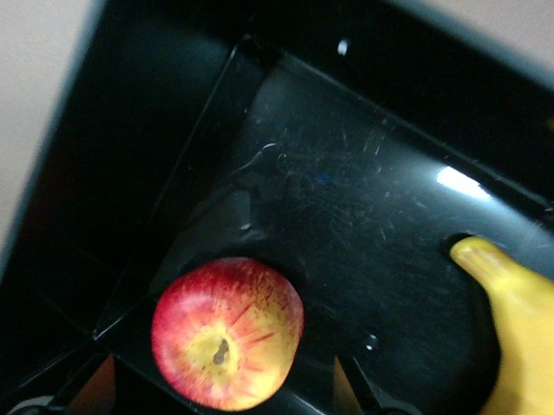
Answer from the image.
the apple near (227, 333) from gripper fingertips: 0.023 meters
